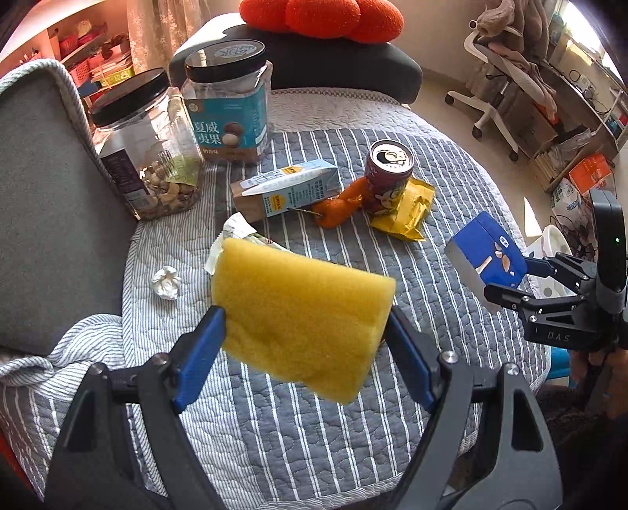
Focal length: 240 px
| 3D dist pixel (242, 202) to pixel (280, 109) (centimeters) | 24.2 |
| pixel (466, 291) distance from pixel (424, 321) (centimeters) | 8.5 |
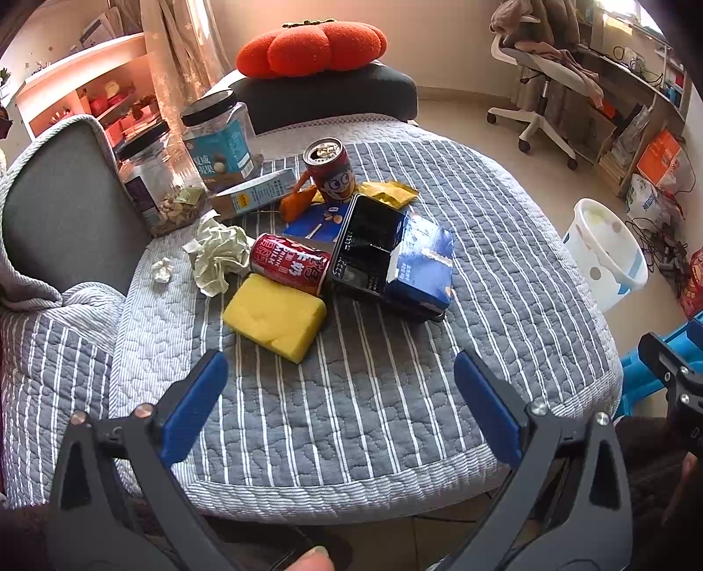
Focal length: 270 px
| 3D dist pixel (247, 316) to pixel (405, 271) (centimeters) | 14.9 |
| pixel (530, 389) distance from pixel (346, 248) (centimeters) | 24.2 |
